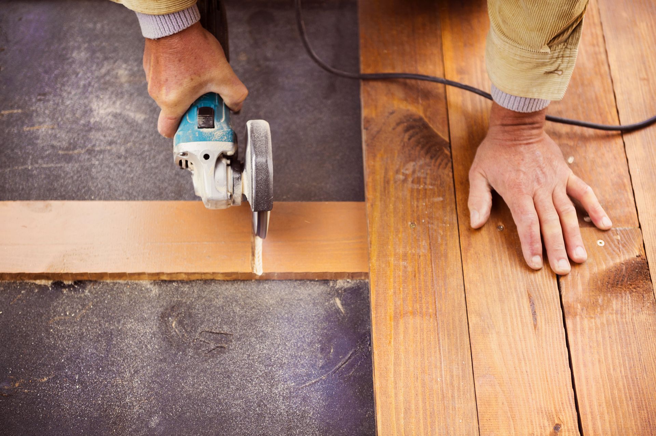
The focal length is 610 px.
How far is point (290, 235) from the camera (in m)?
0.771
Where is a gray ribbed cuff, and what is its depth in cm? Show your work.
Location: (167, 22)
Edge pixels: (141, 28), (200, 15)
Size in pixels = √((200 − 141)² + (28 − 15)²) = 60 px
Real size ≈ 6.7 cm
Distance = focal length × real size / size in pixels = 610 × 6.7 / 60 = 68.1 cm
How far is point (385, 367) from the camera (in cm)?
68.4
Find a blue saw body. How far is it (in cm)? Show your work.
Location: (206, 133)
Edge pixels: (173, 137), (229, 113)
Size in pixels = √((229 − 173)² + (137 − 113)²) = 61 px
Real size ≈ 7.0 cm
Distance = focal length × real size / size in pixels = 610 × 7.0 / 61 = 70.0 cm
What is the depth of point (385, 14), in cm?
92.2
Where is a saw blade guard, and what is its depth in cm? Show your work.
Location: (258, 173)
Edge pixels: (257, 120), (262, 237)
Size in pixels = √((262 − 257)² + (237 − 120)²) = 117 px
Real size ≈ 12.8 cm
Distance = focal length × real size / size in pixels = 610 × 12.8 / 117 = 66.7 cm
